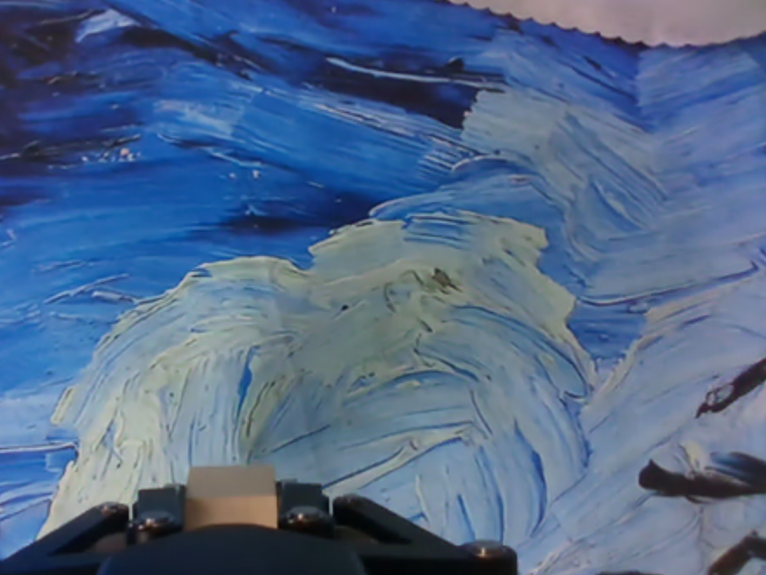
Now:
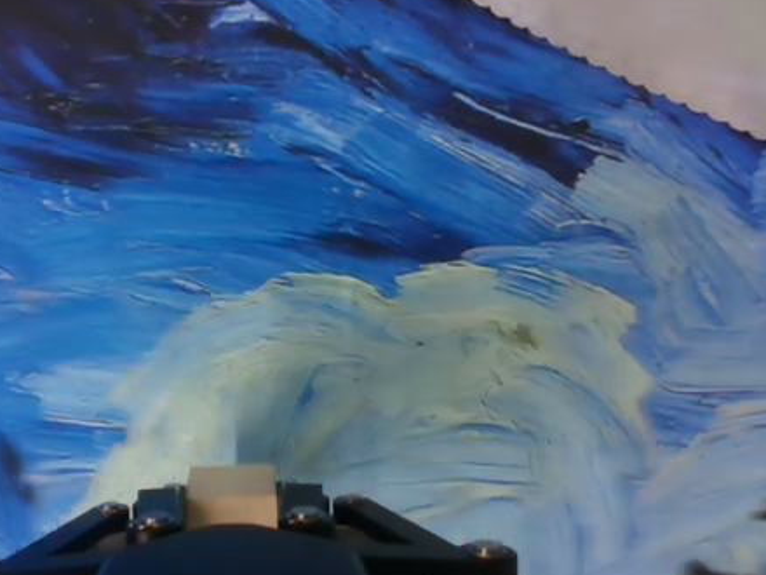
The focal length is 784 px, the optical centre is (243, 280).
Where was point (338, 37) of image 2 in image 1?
[204, 27]
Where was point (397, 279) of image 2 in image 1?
[310, 249]
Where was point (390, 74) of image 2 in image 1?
[262, 52]
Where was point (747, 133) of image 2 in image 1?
[619, 38]
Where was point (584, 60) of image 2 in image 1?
[445, 0]
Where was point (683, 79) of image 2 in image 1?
[545, 1]
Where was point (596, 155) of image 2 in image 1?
[477, 91]
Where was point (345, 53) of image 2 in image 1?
[213, 40]
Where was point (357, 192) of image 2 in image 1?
[255, 173]
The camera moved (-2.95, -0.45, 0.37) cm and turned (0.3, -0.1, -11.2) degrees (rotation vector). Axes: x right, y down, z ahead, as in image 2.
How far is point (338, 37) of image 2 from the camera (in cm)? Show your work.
In image 1: (204, 27)
Lens distortion: small
Without the rotation = (204, 27) rotated by (-0.3, 0.1, 11.2) degrees = (255, 29)
Shift in x = 255 − 338 = -83 px
Pixels from centre = 255 − 243 = 12 px
Depth = (focal length × move right − pixels from centre × move ahead) ÷ shift = (784 × (-2.95) − 12 × 0.37) ÷ (-83) = (-2312.8 − 4.44) ÷ (-83) = -2317.24 ÷ (-83) = 27.9 cm
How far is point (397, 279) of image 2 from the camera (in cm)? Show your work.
In image 1: (310, 249)
Lens distortion: small
Without the rotation = (310, 249) rotated by (-0.3, 0.1, 11.2) degrees = (316, 267)
Shift in x = 316 − 397 = -81 px
Pixels from centre = 316 − 243 = 73 px
Depth = (focal length × move right − pixels from centre × move ahead) ÷ shift = (784 × (-2.95) − 73 × 0.37) ÷ (-81) = (-2312.8 − 27.01) ÷ (-81) = -2339.81 ÷ (-81) = 28.9 cm
